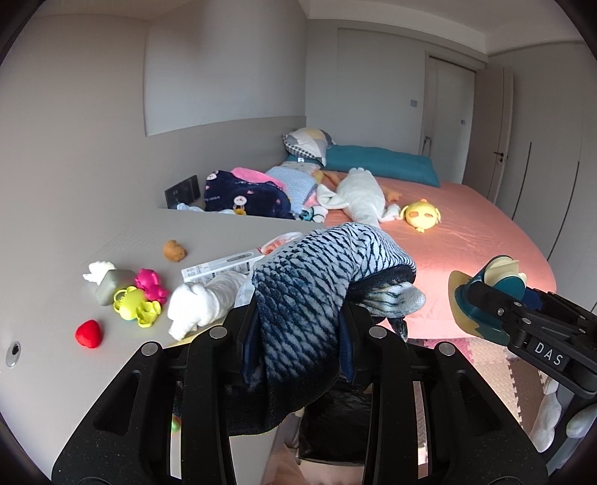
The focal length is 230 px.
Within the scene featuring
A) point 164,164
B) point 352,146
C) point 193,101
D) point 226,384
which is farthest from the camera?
point 352,146

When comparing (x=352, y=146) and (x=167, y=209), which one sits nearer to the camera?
(x=167, y=209)

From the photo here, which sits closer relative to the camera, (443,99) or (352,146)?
(352,146)

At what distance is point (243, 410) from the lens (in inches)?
2.90

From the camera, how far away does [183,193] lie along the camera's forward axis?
2.266 ft

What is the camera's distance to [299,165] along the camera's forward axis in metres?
1.700

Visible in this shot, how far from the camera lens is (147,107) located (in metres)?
0.452

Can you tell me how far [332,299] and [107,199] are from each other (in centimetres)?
56.6

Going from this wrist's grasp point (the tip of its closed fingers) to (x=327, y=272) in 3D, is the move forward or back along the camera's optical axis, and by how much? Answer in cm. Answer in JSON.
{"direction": "back", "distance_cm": 2.6}

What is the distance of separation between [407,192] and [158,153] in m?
1.569

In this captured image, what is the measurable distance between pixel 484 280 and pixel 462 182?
3666mm

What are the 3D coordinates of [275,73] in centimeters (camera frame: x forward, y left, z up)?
(136.2, 17.4, 119.5)

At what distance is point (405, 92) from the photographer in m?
2.294

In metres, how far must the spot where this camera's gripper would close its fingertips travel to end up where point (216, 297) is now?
0.142

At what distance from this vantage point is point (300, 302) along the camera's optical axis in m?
0.095

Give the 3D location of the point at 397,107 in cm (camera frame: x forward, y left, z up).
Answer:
(241.5, -124.9, 165.9)

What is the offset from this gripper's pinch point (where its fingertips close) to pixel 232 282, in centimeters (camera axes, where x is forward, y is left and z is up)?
(16.1, 8.9, -2.5)

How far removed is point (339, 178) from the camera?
168.8cm

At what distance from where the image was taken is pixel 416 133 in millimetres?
2533

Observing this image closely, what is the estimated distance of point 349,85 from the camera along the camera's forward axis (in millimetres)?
2369

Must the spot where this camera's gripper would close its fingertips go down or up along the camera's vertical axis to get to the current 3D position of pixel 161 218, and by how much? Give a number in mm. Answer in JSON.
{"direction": "up", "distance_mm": 86}

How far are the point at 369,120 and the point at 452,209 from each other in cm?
180.1

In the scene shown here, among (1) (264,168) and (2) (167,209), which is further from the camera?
(1) (264,168)

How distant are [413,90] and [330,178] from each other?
1988mm

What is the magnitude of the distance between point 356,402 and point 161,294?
84.3 cm

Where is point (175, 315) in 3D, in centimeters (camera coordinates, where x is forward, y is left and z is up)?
(22.5, 14.2, -9.0)

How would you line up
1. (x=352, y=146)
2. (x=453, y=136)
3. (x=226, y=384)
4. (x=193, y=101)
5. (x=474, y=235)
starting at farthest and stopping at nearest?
1. (x=453, y=136)
2. (x=352, y=146)
3. (x=474, y=235)
4. (x=193, y=101)
5. (x=226, y=384)
